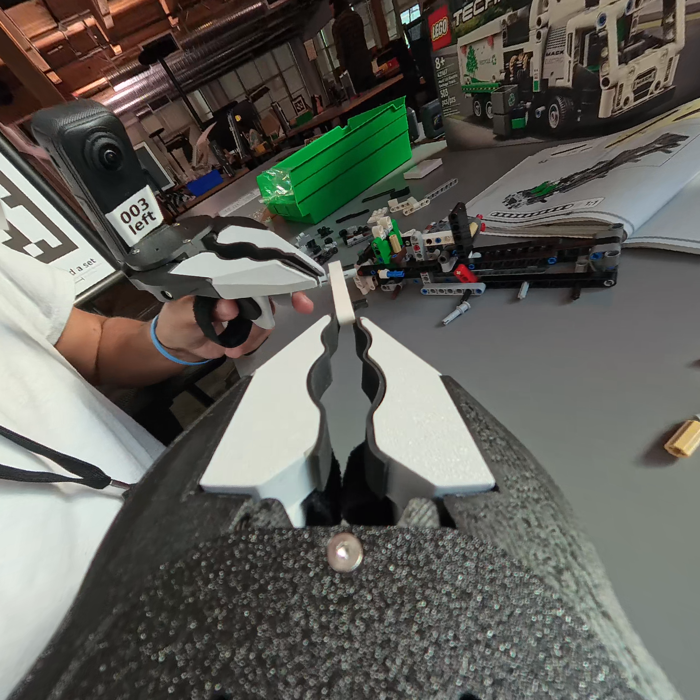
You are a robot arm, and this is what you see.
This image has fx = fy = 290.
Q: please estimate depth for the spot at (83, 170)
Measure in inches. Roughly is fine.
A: 7 inches
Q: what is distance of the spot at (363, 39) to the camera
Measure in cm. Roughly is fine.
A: 305 centimeters
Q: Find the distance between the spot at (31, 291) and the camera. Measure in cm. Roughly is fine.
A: 28 centimeters
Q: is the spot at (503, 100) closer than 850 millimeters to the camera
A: yes
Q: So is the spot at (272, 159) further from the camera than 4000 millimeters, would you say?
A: no
